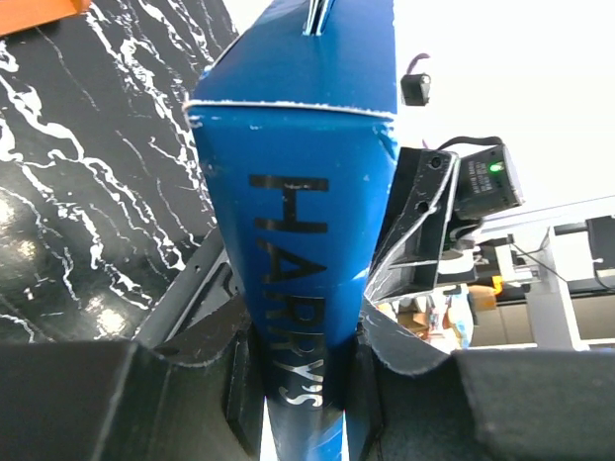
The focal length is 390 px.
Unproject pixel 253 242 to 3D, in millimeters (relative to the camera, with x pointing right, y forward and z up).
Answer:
(-10, 75, -2)

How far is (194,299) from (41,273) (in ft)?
0.55

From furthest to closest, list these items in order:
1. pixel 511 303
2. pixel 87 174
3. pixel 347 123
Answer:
pixel 511 303, pixel 87 174, pixel 347 123

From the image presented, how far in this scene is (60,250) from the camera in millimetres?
304

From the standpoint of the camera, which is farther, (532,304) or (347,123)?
(532,304)

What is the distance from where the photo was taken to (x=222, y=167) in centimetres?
6.5

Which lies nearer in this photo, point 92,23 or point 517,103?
point 92,23

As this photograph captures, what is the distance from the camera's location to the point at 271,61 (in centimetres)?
7.1

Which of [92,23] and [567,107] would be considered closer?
[92,23]

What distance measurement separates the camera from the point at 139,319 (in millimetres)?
355

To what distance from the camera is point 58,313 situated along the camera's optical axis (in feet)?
0.96

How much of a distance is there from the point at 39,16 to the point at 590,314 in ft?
14.30

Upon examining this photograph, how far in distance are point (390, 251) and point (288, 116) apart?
0.20 meters

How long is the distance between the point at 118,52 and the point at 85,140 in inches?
4.55

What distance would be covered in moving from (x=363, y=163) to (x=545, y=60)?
0.69 m

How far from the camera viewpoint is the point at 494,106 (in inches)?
25.85

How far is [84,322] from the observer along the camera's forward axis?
1.012 ft

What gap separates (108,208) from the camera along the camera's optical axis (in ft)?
1.15

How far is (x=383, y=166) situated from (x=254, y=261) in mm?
33

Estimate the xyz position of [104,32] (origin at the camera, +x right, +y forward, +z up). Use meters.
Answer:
(-0.203, 0.384, 0.198)

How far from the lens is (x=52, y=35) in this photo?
13.20 inches

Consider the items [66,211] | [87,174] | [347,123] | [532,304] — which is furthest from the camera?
[532,304]

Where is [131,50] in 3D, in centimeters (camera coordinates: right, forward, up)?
(-18.9, 41.1, 19.2)
